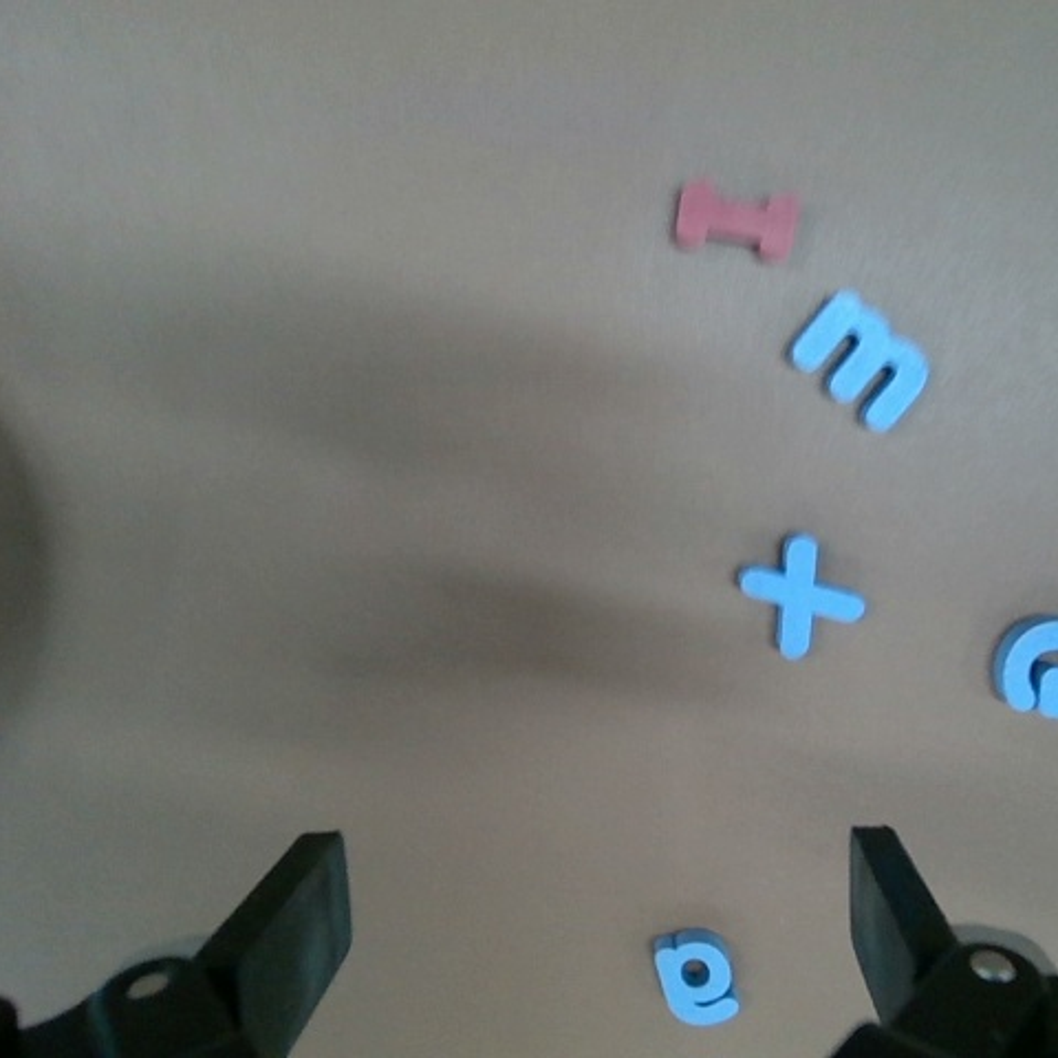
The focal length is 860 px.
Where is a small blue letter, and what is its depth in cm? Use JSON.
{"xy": [693, 964], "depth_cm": 29.0}
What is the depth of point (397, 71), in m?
0.230
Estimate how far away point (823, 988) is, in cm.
29.2
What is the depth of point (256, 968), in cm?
11.5
